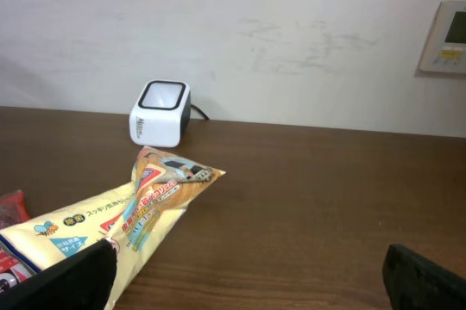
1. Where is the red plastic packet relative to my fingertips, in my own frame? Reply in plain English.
Roughly 0.213 metres to the left, 0.120 metres down and 0.101 metres forward.
